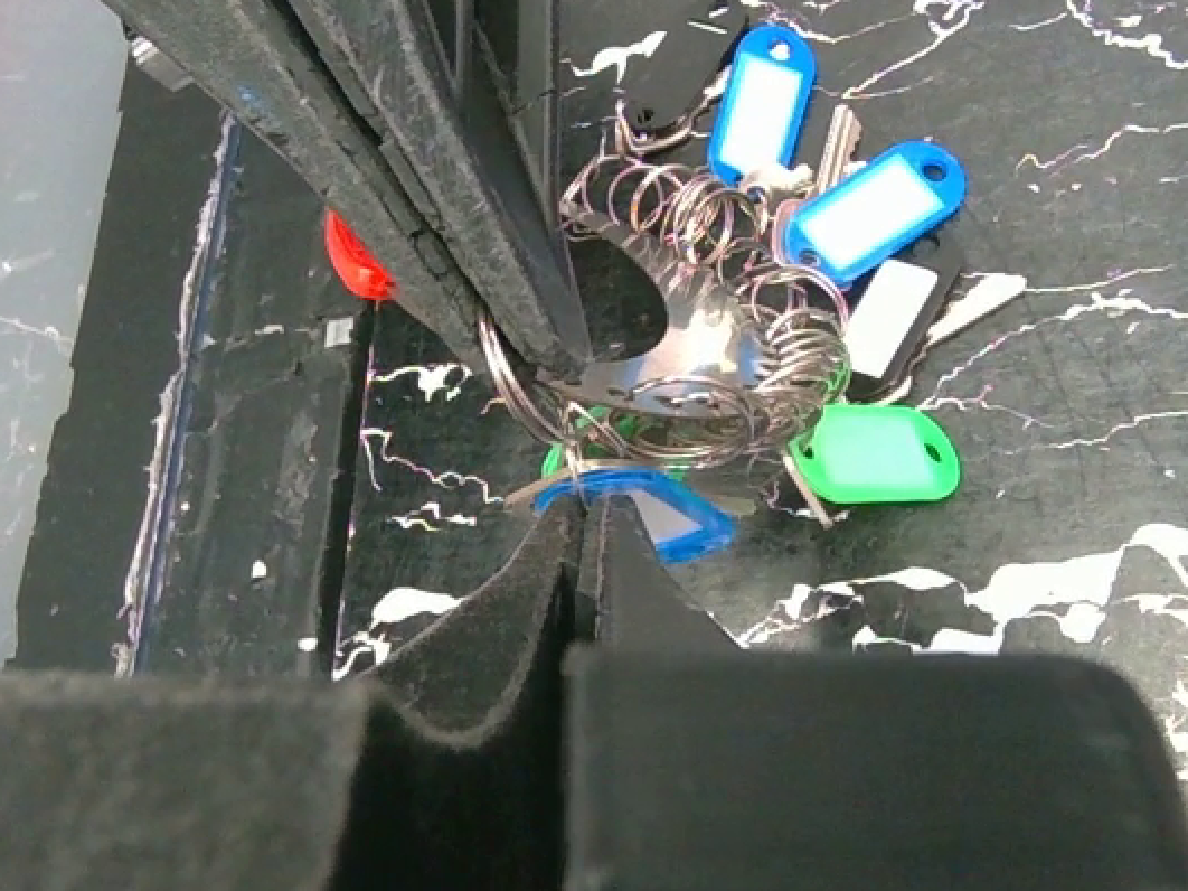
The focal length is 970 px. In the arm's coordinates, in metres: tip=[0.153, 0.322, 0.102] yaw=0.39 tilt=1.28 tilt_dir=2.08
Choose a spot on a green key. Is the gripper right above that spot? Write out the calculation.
Green key: at (878, 451)
Spot straight below the gripper: (739, 605)
Gap right in the image ≈ 0.038 m
Gap up in the image ≈ 0.027 m
Image right, in the arm's axes = (cos(yaw), sin(yaw)) = (cos(0.39), sin(0.39)) = (0.925, 0.380)
Image up, in the arm's axes = (-sin(yaw), cos(yaw)) = (-0.380, 0.925)
Move = gap right * image right + gap up * image up = 0.038 * (0.925, 0.380) + 0.027 * (-0.380, 0.925) = (0.025, 0.039) m
Goal = tip + move = (0.153, 0.322) + (0.025, 0.039) = (0.178, 0.361) m
Distance to move = sqrt(0.025^2 + 0.039^2) = 0.046 m
Lined up (within 0.02 m)? 0.046 >= 0.02, so no
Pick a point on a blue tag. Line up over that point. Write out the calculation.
Blue tag: at (772, 70)
Spot straight below the gripper: (739, 605)
Gap right in the image ≈ 0.022 m
Gap up in the image ≈ 0.128 m
Image right, in the arm's axes = (cos(yaw), sin(yaw)) = (cos(0.39), sin(0.39)) = (0.925, 0.380)
Image up, in the arm's axes = (-sin(yaw), cos(yaw)) = (-0.380, 0.925)
Move = gap right * image right + gap up * image up = 0.022 * (0.925, 0.380) + 0.128 * (-0.380, 0.925) = (-0.028, 0.127) m
Goal = tip + move = (0.153, 0.322) + (-0.028, 0.127) = (0.125, 0.449) m
Distance to move = sqrt((-0.028)^2 + 0.127^2) = 0.130 m
Already lined up (within 0.02 m)? 0.130 >= 0.02, so no
